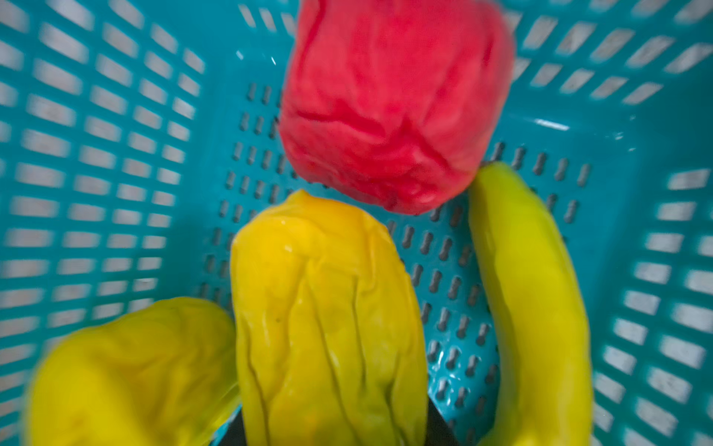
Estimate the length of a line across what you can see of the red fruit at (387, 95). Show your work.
True size: about 5.8 cm
Edges: (287, 75), (498, 118)
Size in the image = sqrt((498 - 287)^2 + (118 - 75)^2) = 215 px
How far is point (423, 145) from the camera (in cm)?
6.2
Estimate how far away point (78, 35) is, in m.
0.09
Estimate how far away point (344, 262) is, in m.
0.06
